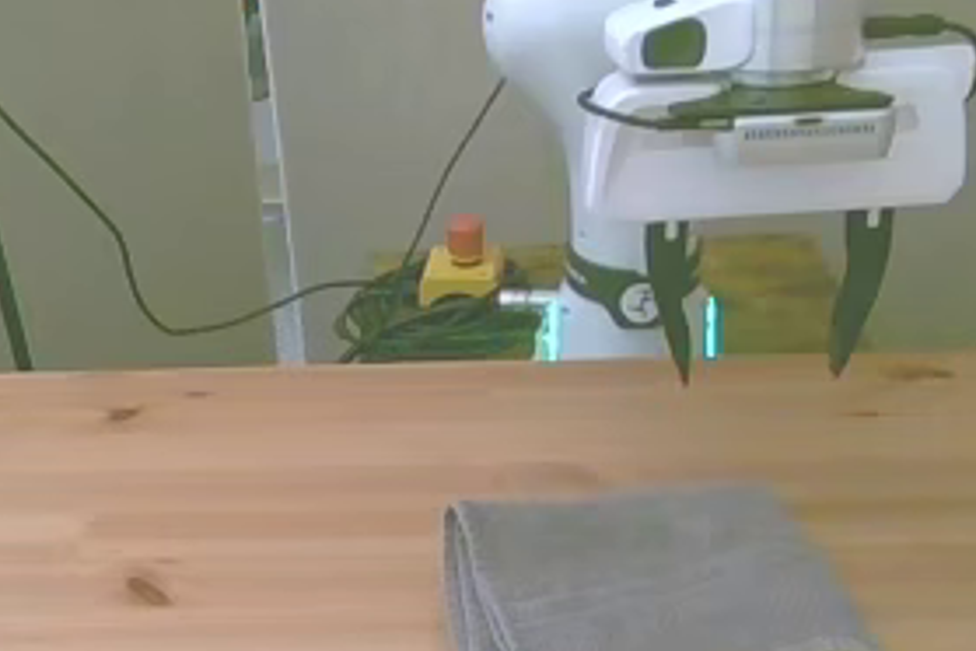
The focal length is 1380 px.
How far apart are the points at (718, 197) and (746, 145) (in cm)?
3.0
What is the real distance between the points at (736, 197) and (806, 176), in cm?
3.7
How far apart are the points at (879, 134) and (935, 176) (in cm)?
3.9
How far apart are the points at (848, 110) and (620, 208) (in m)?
0.124
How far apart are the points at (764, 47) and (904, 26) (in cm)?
8.7
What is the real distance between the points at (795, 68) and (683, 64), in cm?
5.3
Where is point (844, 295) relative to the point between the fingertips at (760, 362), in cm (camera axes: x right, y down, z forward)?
3.9, -3.4, -3.0
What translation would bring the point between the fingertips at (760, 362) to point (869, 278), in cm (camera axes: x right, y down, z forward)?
5.1, -4.3, -3.5
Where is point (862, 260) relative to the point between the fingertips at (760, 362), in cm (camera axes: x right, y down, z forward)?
4.5, -5.2, -4.0
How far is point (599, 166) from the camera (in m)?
0.711
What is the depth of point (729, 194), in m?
0.722
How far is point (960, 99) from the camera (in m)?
0.701
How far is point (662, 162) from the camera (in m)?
0.714
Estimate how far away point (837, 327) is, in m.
0.770
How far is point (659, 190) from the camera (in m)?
0.721
